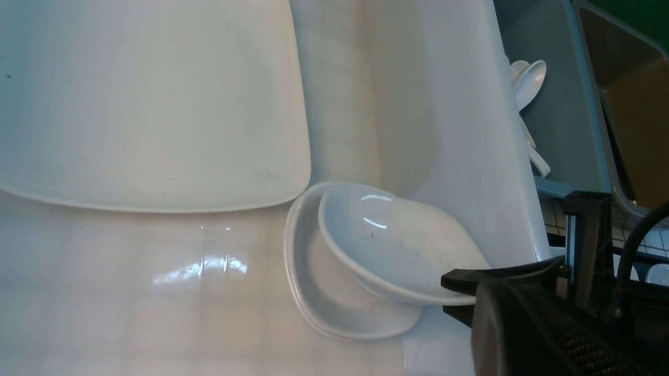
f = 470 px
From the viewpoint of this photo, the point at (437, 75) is 417 millimeters away.
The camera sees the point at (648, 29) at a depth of 670 millimeters.
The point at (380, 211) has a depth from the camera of 383 millimeters.
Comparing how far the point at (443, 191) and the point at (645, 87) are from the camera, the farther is the point at (645, 87).
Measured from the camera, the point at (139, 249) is 334 millimeters away.
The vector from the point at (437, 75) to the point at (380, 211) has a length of 134 millimeters.
